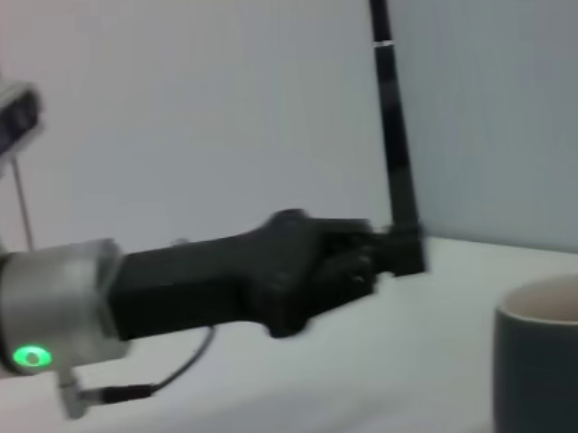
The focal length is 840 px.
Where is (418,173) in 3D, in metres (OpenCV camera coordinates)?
(0.154, -0.052, 0.993)

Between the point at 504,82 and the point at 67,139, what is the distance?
0.428 meters

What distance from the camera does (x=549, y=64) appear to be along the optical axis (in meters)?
0.765

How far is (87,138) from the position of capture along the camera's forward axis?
2.738 feet

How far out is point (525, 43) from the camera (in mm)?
788

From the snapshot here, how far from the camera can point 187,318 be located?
393mm

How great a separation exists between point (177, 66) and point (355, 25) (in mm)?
221

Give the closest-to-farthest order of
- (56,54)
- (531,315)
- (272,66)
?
(531,315) → (56,54) → (272,66)

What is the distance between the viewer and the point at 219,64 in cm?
89.1

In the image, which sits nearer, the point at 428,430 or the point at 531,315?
the point at 531,315

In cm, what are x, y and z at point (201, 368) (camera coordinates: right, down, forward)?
(-6.3, 11.1, 62.2)

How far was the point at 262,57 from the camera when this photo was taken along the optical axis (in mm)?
914

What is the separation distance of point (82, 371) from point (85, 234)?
8.05 inches

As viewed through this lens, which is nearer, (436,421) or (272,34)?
(436,421)

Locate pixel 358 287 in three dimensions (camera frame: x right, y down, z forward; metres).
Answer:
(0.032, 0.032, 0.382)

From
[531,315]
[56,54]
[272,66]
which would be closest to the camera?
[531,315]

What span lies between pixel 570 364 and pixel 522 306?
5.1 cm

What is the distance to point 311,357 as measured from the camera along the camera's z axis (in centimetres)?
60.0

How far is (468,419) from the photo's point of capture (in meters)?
0.443

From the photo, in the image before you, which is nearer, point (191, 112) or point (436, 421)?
point (436, 421)

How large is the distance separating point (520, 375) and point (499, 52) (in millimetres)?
574

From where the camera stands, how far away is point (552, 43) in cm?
75.8

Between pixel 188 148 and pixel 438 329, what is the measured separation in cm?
37.4
